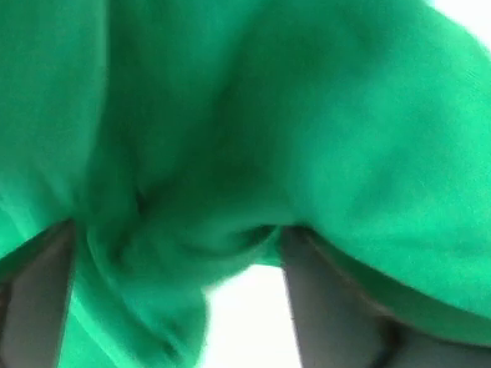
1. How distant is the cloth near <182, 60> from the gripper fingertips?
5.2 centimetres
